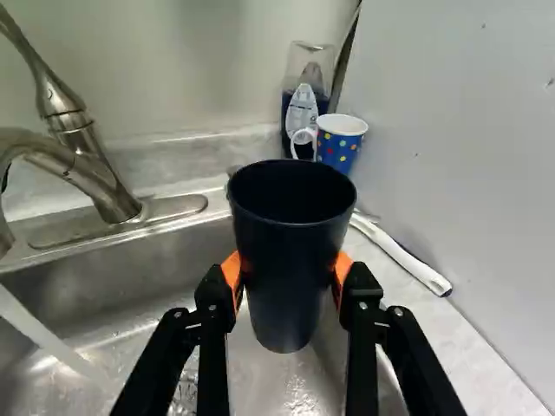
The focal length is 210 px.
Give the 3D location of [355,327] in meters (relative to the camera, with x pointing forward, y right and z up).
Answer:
(0.110, 0.037, -0.059)

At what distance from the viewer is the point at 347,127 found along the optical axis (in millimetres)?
351

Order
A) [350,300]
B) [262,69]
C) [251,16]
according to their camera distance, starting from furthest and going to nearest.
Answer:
[262,69] → [251,16] → [350,300]

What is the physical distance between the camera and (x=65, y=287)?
307mm

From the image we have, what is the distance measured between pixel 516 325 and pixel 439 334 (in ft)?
0.264

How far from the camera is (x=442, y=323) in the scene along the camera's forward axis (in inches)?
10.52

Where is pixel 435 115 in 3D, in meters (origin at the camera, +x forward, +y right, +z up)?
(0.256, 0.187, 0.128)

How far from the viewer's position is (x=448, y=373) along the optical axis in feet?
0.752

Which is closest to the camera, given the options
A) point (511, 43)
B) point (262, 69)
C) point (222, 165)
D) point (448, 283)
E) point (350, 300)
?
point (350, 300)

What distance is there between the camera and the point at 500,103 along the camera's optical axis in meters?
0.198

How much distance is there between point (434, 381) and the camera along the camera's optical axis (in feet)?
0.277

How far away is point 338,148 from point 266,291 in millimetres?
274

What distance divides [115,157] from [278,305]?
386mm

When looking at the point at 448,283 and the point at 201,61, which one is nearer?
the point at 448,283

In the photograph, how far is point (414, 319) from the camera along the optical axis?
0.374 ft

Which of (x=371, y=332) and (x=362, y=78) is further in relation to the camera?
(x=362, y=78)

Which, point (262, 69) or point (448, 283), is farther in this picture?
point (262, 69)

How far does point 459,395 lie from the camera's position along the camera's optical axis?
8.51 inches

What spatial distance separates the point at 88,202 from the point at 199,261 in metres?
0.214

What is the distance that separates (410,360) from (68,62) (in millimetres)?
483

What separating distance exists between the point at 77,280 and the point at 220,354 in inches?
14.23

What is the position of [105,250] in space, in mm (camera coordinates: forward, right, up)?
(308, -273, -51)

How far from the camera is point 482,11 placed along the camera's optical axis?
190 millimetres
